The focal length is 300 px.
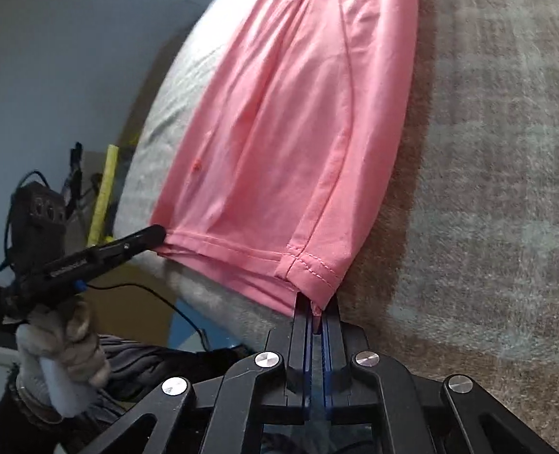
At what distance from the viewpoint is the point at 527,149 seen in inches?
3.38

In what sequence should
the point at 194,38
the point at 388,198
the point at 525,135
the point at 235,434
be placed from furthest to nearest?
the point at 194,38
the point at 388,198
the point at 525,135
the point at 235,434

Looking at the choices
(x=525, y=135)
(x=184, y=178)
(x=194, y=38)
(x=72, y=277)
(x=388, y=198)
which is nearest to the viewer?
(x=525, y=135)

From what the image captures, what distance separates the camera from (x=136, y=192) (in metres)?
0.436

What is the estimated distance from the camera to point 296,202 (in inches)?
6.38

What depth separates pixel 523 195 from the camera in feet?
0.279

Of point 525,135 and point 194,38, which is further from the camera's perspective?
point 194,38

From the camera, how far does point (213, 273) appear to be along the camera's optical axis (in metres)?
0.206

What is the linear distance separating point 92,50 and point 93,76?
0.243m

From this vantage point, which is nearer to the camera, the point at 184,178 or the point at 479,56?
the point at 479,56

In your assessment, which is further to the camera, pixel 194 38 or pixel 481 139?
pixel 194 38

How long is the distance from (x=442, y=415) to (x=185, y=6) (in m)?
2.538

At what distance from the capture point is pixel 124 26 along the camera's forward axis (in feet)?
6.405

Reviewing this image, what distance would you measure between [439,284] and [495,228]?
3.1 centimetres

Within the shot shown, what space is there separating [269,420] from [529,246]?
0.342 ft

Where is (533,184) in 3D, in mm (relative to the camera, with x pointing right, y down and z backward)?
(96, -16, -82)

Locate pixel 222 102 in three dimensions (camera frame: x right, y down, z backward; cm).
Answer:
(-5.6, -11.5, -25.8)

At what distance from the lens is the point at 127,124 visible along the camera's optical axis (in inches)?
88.49

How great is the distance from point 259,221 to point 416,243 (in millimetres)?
95

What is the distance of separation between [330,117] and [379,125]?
4.3cm

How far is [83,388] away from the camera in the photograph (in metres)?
0.225

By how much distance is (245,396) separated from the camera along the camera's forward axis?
6.5cm

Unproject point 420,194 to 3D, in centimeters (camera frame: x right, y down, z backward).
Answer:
(6.1, -1.4, -11.9)
